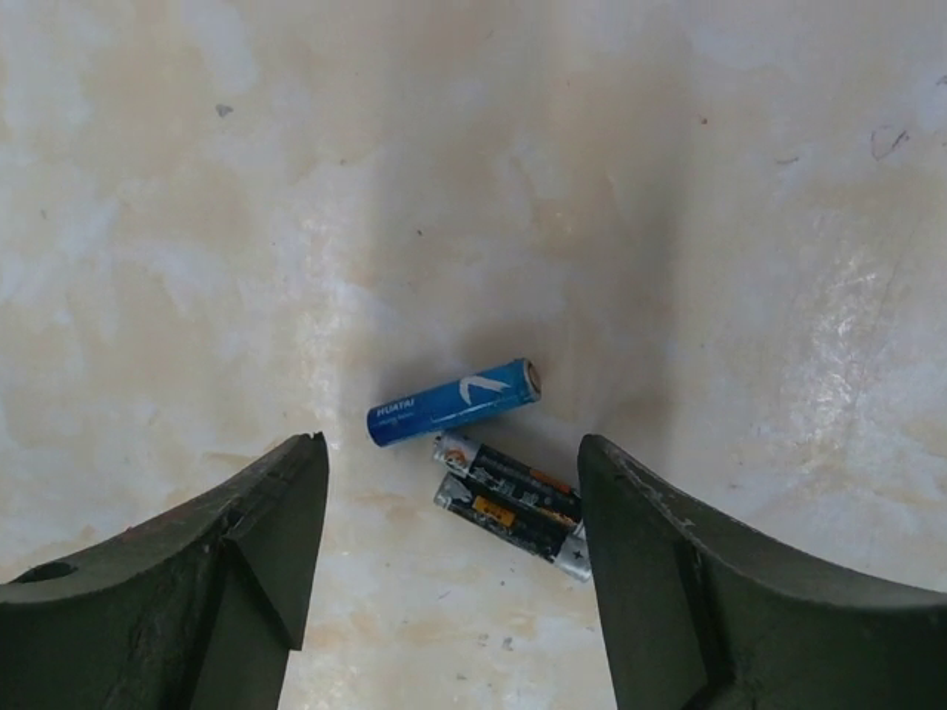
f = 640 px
Q1. Please find the distance between the blue battery at x=489, y=392 and the gripper's fingertips. (in centimetres) Answer in a sentence.
A1. The straight-line distance between the gripper tips and the blue battery at x=489, y=392 is 1.6 cm.

Q2. Please report the distance between the fingertips and the dark battery at x=518, y=484. (in centimetres) Answer in a sentence.
A2. The dark battery at x=518, y=484 sits 1.9 cm from the gripper's fingertips.

